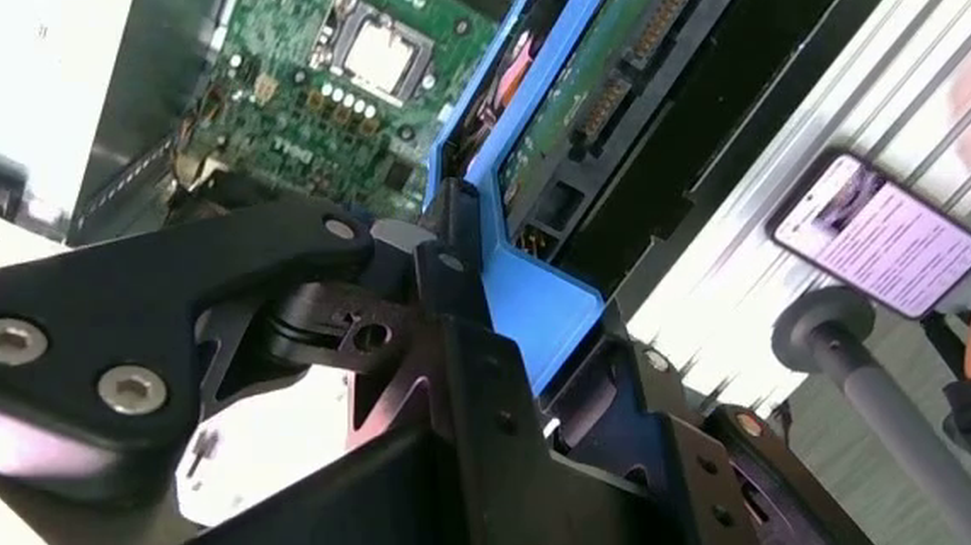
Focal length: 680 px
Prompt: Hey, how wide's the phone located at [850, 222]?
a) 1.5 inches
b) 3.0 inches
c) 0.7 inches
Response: b

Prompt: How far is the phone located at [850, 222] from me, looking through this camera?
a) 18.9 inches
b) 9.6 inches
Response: a

